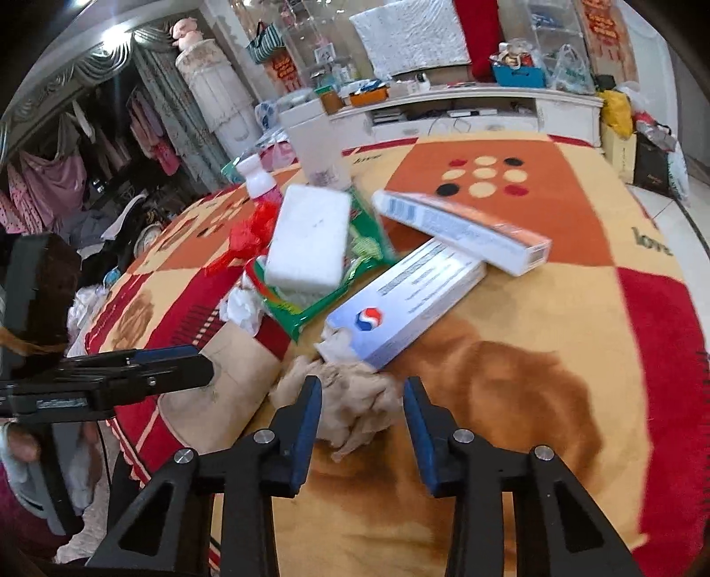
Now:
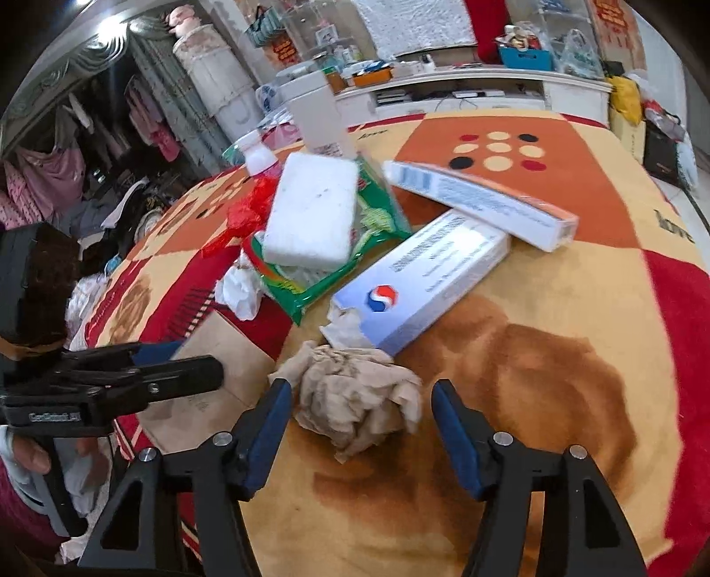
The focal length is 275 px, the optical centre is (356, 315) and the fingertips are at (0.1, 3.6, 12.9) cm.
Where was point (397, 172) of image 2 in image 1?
[386, 203]
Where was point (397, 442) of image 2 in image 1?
[382, 443]
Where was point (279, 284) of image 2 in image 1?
[279, 305]
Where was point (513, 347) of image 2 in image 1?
[485, 361]
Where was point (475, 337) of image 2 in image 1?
[452, 353]
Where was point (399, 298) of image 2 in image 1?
[384, 319]
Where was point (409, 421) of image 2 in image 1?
[391, 425]
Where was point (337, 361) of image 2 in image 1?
[331, 373]
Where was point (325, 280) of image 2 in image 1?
[319, 302]
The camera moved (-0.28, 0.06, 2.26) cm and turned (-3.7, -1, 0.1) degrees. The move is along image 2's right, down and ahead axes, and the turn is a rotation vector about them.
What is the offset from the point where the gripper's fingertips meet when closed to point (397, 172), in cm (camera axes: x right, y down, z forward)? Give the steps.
Match in image 1: (386, 203)
Lens distortion: too large to triangulate
Depth ≈ 19.2 cm
Right of the camera ≈ 3.2 cm
Down from the camera ≈ -11.2 cm
Offset = (right, down, depth) - fingertips = (3.2, -11.2, 19.2) - (0.1, 3.6, 12.9) = (3.1, -14.8, 6.3) cm
Between the fingers? no
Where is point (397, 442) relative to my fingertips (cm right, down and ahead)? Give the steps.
Match in image 1: (382, 443)
Lens distortion: small
Corrected for the turn = (382, 443) rotated by (3.7, 1, -0.1) degrees = (386, 422)
Parallax in y = 422 - 442 = -20 px
Pixels from centre = 422 - 315 = 107 px
Depth = (focal length · move down - pixels from centre · move ahead) / parallax = (275 · 0.06 - 107 · 2.26) / (-20) = (16.5 - 241.82) / (-20) = -225.32 / (-20) = 11.3 cm
Right of the camera ≈ 1.8 cm
Down from the camera ≈ 5.7 cm
Offset = (right, down, depth) - fingertips = (1.8, 5.7, 11.3) - (0.1, 3.6, 12.9) = (1.7, 2.1, -1.6) cm
Between the fingers? maybe
